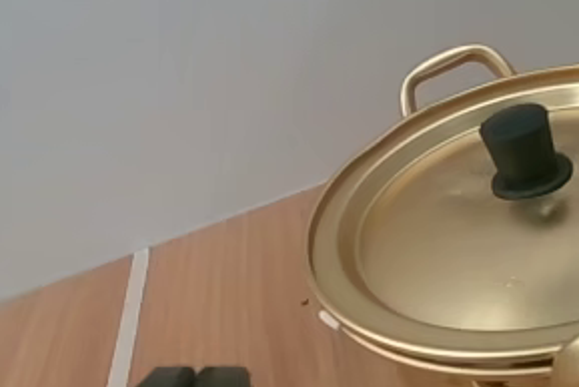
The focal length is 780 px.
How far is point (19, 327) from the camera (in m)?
0.490
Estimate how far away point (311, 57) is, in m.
0.456
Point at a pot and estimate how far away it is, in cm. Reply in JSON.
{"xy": [563, 245], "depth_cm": 24.0}
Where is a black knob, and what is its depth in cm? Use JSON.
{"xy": [533, 167], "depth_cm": 26.0}
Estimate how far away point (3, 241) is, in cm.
50.9
